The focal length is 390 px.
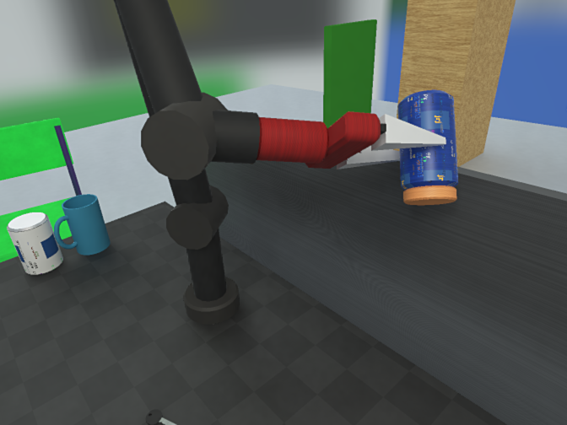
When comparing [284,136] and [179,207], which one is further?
[179,207]

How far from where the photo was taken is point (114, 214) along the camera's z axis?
270.1 cm

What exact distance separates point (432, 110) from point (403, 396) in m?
0.356

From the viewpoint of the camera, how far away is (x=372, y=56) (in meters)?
2.185

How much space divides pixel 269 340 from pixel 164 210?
1.723ft

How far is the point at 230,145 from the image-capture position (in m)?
0.396

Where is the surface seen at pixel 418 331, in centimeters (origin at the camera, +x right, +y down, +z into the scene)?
(22.4, 20.0, 67.7)

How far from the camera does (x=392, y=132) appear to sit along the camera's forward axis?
40.5 cm

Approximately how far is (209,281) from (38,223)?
1.269 feet

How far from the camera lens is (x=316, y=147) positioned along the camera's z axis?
1.389 feet

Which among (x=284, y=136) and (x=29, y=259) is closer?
(x=284, y=136)

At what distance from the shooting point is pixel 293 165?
0.762m

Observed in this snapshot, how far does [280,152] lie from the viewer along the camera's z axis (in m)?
0.417

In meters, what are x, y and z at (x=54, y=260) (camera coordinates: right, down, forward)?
(-0.468, 0.099, 0.773)

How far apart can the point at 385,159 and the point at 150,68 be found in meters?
0.295

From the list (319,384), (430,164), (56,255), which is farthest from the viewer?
(56,255)

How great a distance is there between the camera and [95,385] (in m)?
0.535
